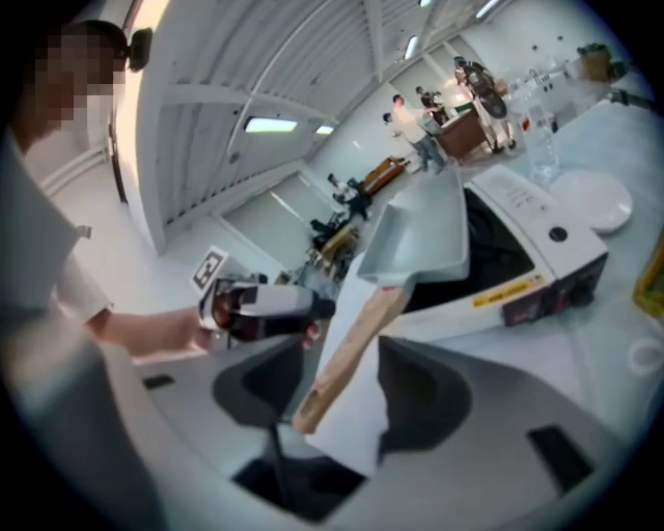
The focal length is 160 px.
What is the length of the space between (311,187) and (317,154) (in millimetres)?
1175

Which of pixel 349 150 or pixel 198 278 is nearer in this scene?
pixel 198 278

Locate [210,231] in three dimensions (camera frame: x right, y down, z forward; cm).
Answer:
(-217.8, -49.5, 223.7)

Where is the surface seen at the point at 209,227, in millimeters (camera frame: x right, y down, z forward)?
(-2216, -571, 2243)

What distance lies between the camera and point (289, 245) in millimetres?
3571

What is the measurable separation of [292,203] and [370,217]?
7.355 feet

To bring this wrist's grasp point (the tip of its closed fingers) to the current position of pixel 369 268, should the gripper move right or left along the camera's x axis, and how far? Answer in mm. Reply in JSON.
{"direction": "right", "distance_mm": 64}

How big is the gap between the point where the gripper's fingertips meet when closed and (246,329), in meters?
0.106

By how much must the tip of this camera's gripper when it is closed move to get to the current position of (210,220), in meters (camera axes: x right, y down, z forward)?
(-2.258, -0.772, 2.198)

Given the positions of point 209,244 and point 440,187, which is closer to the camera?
point 440,187

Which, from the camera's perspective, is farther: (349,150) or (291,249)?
(349,150)

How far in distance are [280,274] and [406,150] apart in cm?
527.9

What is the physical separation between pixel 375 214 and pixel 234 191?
333.3 centimetres

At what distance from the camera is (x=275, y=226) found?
137.67 inches

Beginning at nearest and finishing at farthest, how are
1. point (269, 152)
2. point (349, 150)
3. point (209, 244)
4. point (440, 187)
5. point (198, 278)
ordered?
point (198, 278) < point (440, 187) < point (209, 244) < point (269, 152) < point (349, 150)

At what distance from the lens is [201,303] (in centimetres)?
15.1

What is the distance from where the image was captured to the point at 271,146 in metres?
2.806

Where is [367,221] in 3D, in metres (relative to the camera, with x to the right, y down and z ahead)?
(0.824, -1.028, 3.984)

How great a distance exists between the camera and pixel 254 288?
0.135m

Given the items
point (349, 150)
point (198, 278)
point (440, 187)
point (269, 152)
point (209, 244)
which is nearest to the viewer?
point (198, 278)

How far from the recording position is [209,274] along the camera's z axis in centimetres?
16.8

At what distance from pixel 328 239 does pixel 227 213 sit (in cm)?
243.6

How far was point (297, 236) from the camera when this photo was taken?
12.581ft

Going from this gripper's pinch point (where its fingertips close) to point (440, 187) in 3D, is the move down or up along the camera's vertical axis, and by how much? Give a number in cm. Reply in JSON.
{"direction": "up", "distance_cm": 18.2}

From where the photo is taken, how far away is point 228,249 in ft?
7.793

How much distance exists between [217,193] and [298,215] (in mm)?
2141

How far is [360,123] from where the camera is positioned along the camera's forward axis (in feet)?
12.709
